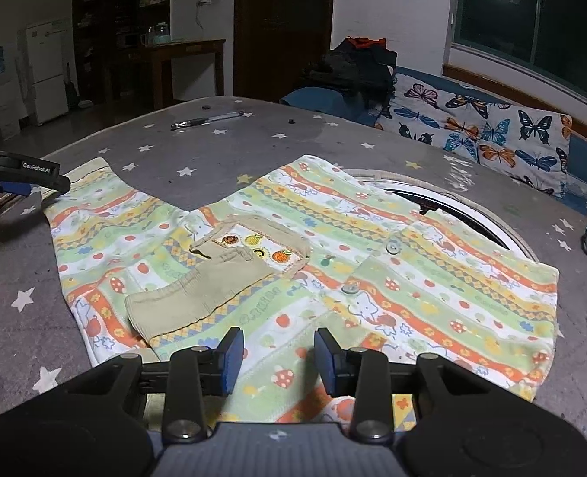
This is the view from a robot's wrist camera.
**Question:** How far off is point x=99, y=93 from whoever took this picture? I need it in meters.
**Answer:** 3.10 metres

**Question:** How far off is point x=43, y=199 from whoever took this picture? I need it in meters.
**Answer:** 0.29 metres

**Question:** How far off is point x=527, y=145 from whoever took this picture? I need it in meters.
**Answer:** 1.33 metres

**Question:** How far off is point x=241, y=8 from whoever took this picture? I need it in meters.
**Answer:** 1.98 metres

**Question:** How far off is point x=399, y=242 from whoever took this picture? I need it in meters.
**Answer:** 0.28 metres

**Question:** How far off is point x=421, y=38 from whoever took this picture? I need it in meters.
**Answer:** 1.58 metres

